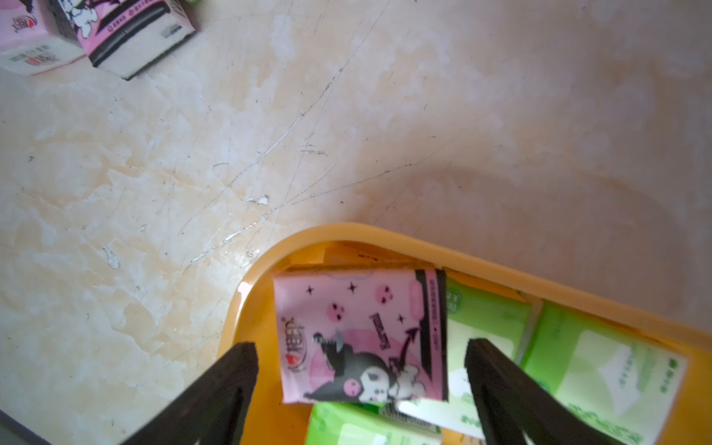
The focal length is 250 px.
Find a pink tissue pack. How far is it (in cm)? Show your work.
Position in the image: (362, 332)
Endpoints: (278, 338), (445, 334)
Size in the image = √((445 − 278)² + (338 − 334)²) = 167 px
Real size ≈ 6.8 cm
Depth = focal length × real size / size in the image = 250 × 6.8 / 167 = 10.2 cm
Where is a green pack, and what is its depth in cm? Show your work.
Position in the image: (342, 424)
Endpoints: (309, 423), (426, 423)
Size in the image = 426 − 309 = 117 px
Real size ≈ 6.4 cm
Depth = focal length × real size / size in the image = 250 × 6.4 / 117 = 13.7 cm
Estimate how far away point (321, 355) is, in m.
0.10
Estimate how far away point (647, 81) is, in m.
0.14
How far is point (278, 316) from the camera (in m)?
0.10
